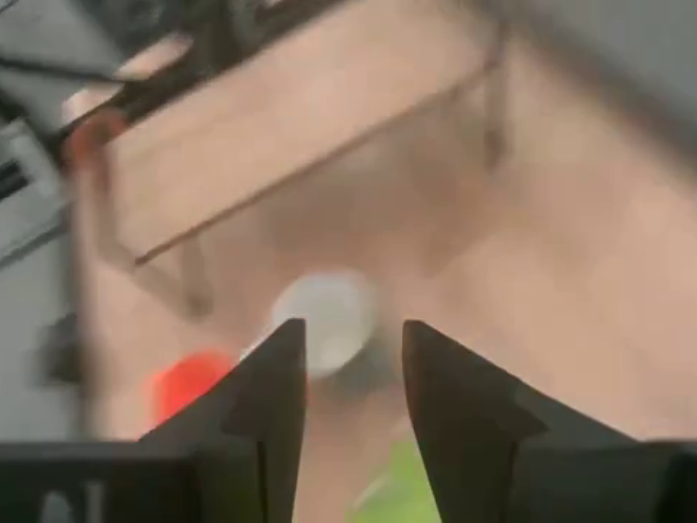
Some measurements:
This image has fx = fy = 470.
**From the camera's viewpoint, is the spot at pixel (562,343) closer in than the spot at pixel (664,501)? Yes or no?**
No.

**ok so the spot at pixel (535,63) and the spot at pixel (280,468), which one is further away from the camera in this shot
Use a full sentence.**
Between the spot at pixel (535,63) and the spot at pixel (280,468), the one lying at greater depth is the spot at pixel (535,63).

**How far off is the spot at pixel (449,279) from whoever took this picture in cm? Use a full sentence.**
Relative to the camera, the spot at pixel (449,279) sits at a depth of 50.2 cm.

